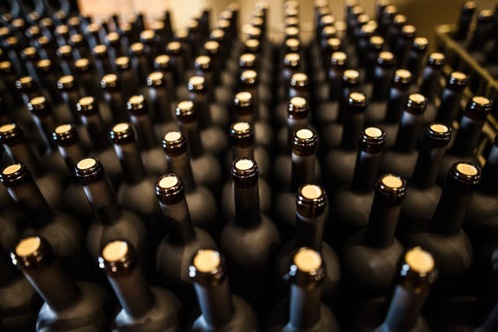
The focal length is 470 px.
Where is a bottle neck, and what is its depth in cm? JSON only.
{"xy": [133, 291], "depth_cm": 43.8}
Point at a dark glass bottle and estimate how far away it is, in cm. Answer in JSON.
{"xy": [249, 234], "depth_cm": 56.3}
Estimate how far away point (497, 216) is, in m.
0.557
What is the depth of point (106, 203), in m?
0.543
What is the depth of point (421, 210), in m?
0.577
